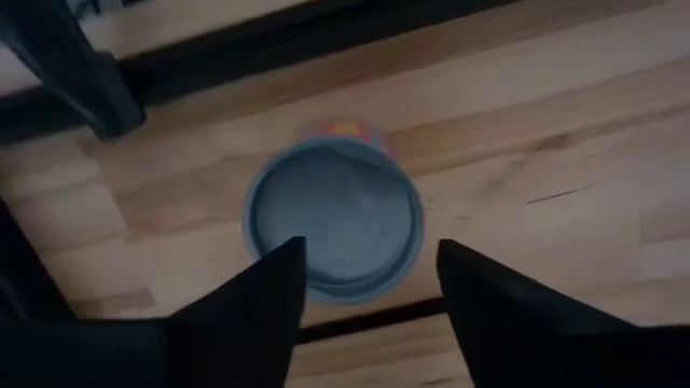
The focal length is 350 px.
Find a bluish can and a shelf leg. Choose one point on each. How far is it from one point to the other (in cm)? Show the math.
Bluish can: at (333, 222), depth ≈ 13.8 cm
Shelf leg: at (65, 65), depth ≈ 12.2 cm
Difference across the image ≈ 11.0 cm
Depth difference = 13.8 - 12.2 = 1.6 cm
Total distance = sqrt(difference across the image^2 + depth difference^2) = sqrt(11.0^2 + 1.6^2) = 11.1 cm
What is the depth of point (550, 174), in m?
0.170
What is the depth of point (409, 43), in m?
0.151
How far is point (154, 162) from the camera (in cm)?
17.4
